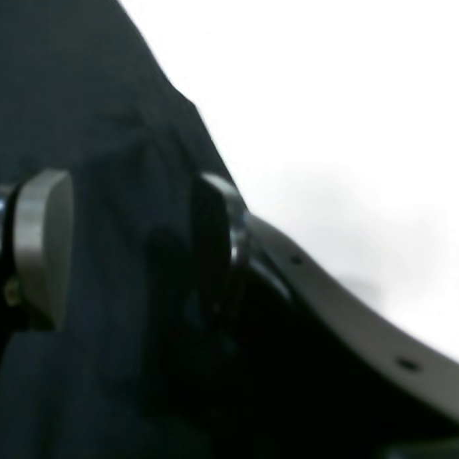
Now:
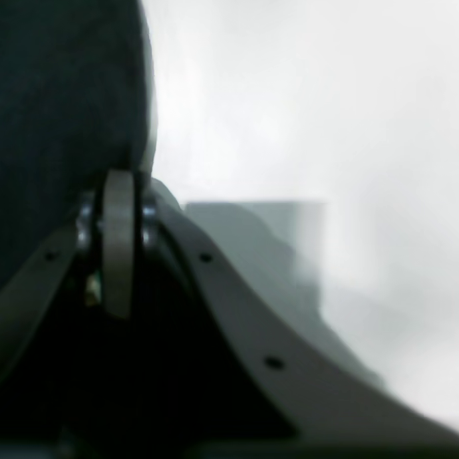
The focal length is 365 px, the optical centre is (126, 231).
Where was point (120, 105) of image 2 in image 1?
[95, 20]
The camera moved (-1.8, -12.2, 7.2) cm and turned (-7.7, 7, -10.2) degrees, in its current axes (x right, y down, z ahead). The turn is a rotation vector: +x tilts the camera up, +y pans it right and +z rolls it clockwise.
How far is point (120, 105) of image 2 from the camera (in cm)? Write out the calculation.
Same point in image 1: (95, 20)
Lens distortion: small
Without the rotation = (95, 20) rotated by (7.7, -7, 10.2) degrees = (91, -61)
Parallax in y = -61 − 105 = -166 px
Pixels from centre = -61 − 231 = -292 px
Depth = (focal length × move down − pixels from centre × move ahead) / parallax = (365 × (-12.2) − (-292) × 7.2) / (-166) = (-4453 − (-2102.4)) / (-166) = -2350.6 / (-166) = 14.2 cm
